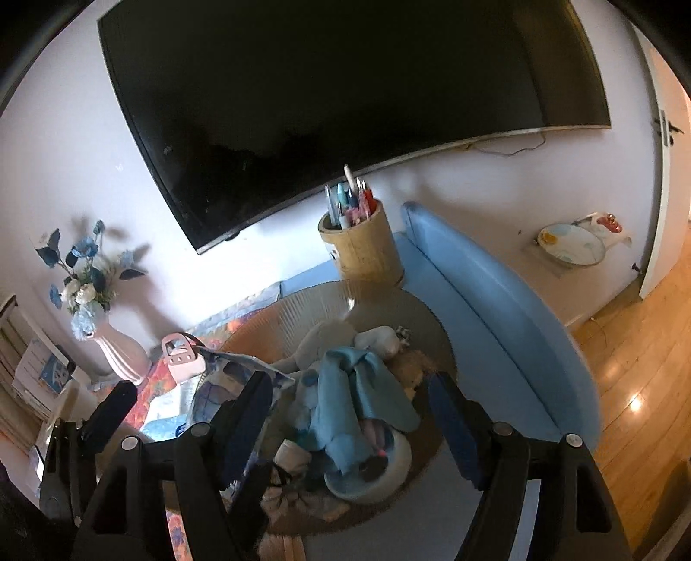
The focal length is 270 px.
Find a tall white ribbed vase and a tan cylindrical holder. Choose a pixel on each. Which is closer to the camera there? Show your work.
Tall white ribbed vase: pixel (128, 359), depth ≈ 43.1 cm
Tan cylindrical holder: pixel (363, 252), depth ≈ 33.8 cm
Compare the depths: 33.8 < 43.1
Closer: tan cylindrical holder
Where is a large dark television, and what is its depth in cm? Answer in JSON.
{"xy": [248, 104], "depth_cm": 25.7}
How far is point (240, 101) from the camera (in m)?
0.251
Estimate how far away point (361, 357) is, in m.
0.196
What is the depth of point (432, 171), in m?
0.459
